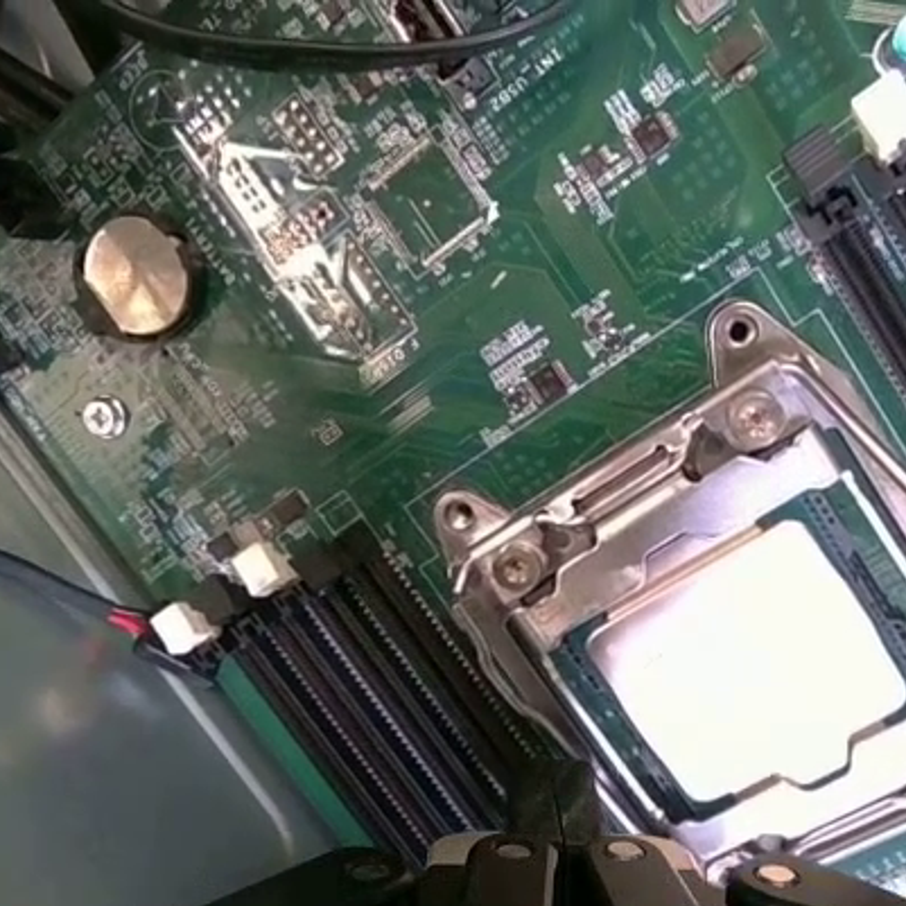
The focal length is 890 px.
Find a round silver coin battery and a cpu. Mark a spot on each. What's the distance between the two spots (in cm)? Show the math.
Round silver coin battery: pixel (136, 276), depth ≈ 15.5 cm
Cpu: pixel (753, 660), depth ≈ 15.0 cm
Offset in the image plane ≈ 12.6 cm
Depth offset = 15.5 − 15.0 = 0.5 cm
Total distance = √(offset in the image plane² + depth offset²) = √(12.6² + 0.5²) = 12.6 cm
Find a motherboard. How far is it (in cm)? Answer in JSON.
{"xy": [504, 297], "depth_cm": 14.9}
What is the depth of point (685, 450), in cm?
14.5
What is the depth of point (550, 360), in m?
0.151
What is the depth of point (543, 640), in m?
0.157
